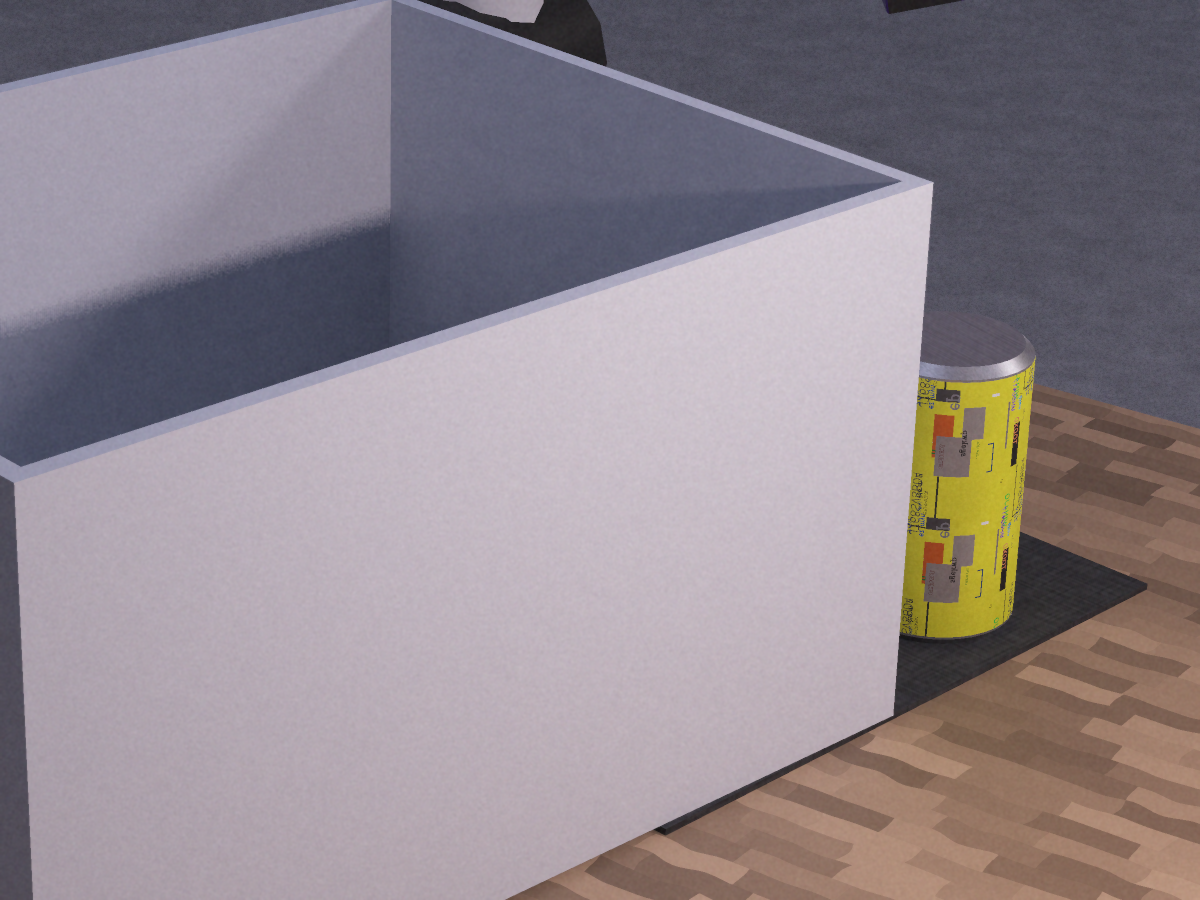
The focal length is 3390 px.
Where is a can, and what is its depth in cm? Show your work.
Location: (966, 477)
Edge pixels: (956, 642), (981, 315)
Size in pixels = sqrt((981 - 956)^2 + (642 - 315)^2) = 328 px
Physical size: about 13.2 cm
Distance from the camera = focal length * physical size / size in pixels = 3390 * 13.2 / 328 = 136.4 cm
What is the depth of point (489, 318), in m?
1.096
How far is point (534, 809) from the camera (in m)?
1.183
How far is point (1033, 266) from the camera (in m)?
4.241
